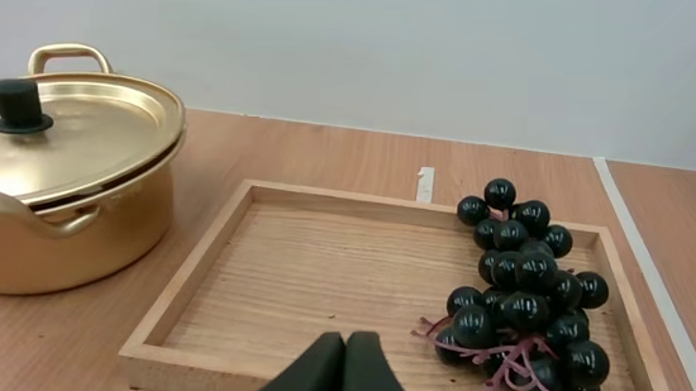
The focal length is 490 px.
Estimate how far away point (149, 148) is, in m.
0.277
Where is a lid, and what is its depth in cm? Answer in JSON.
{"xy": [74, 129], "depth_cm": 28.6}
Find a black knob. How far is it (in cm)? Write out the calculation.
Location: (23, 117)
Opposite edges: (24, 80), (24, 133)
Span in pixels = 133 - 80 = 53 px
Actual span ~ 2.9 cm
Distance from the camera = focal length * actual span / span in pixels = 490 * 2.9 / 53 = 26.8 cm
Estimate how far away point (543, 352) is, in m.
0.229
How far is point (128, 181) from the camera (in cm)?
26.2
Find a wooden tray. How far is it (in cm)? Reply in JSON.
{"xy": [295, 262], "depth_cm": 31.0}
